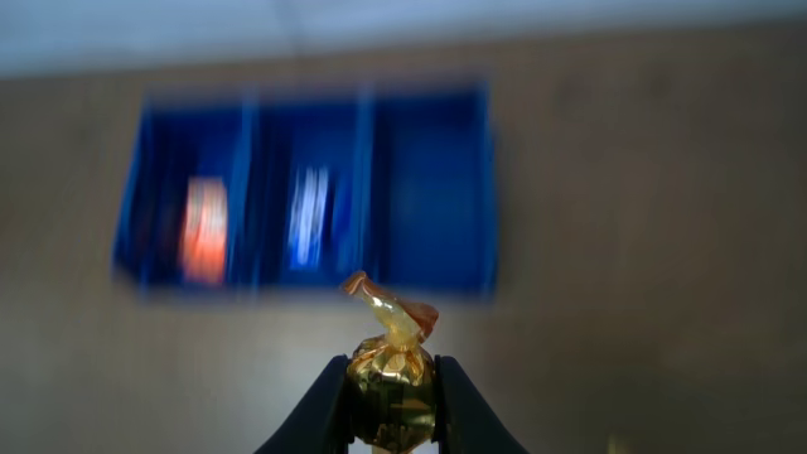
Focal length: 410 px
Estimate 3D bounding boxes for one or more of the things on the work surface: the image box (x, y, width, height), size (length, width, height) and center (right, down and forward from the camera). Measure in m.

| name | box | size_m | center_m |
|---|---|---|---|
| blue compartment tray | [113, 86, 384, 207] | [0.291, 0.156, 0.081] | [-0.076, -0.026, 0.356] |

